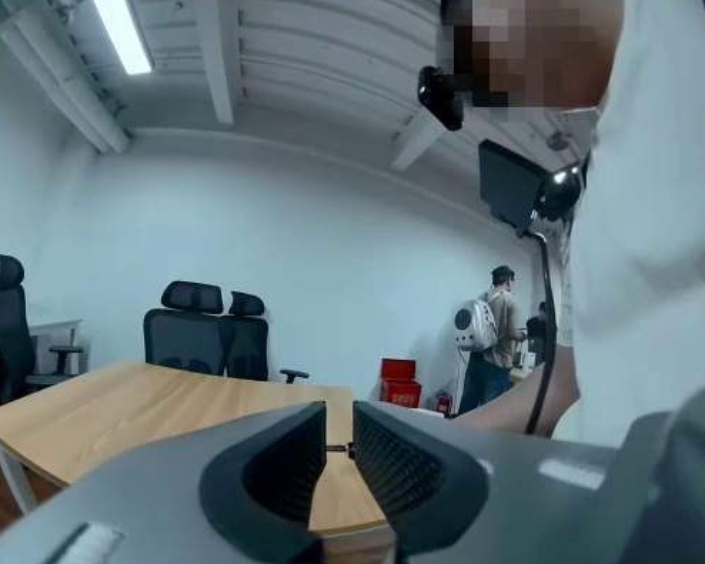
Give me the direct distance from pixel [283, 192] to pixel [161, 283]. [metres] -> 1.01
So how far is pixel [237, 247] from pixel [347, 179]? [metres] -> 0.90
How far is pixel [237, 247] from me, looking through this camera? [metres] -> 1.29
Camera-to-pixel [283, 192] range? [metres] -> 1.38
